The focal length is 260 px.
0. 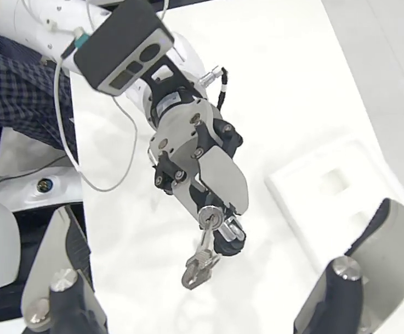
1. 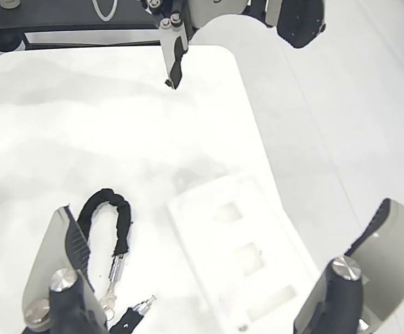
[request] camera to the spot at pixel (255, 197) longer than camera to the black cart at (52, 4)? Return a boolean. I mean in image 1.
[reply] false
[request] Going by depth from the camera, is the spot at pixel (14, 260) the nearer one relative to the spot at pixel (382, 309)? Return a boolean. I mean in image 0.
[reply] false
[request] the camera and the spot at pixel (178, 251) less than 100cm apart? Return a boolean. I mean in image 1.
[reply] true
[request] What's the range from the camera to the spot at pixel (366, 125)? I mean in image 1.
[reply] 152.5cm
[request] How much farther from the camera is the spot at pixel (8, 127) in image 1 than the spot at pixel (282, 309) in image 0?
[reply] 12.0cm
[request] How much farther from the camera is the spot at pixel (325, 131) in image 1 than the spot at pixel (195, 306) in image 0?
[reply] 101.3cm
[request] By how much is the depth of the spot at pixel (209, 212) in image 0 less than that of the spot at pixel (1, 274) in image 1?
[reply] 24.0cm
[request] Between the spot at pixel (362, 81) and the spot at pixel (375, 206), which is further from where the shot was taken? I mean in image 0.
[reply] the spot at pixel (362, 81)
